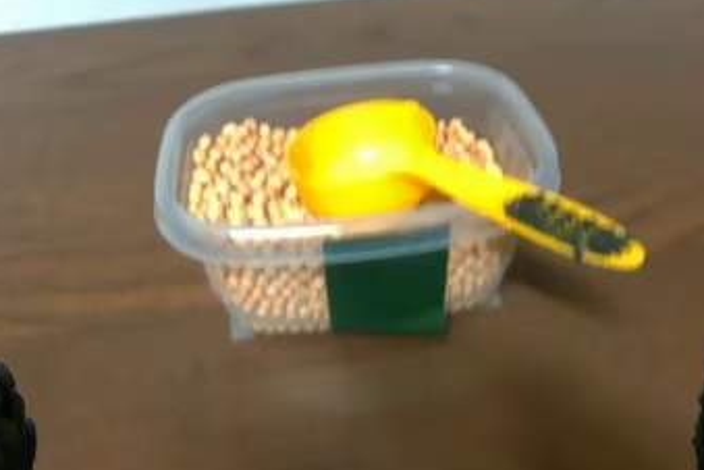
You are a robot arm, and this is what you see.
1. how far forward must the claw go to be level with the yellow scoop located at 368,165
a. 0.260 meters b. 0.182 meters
b
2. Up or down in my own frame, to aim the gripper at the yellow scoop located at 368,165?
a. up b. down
b
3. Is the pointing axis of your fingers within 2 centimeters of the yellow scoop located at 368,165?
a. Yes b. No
b
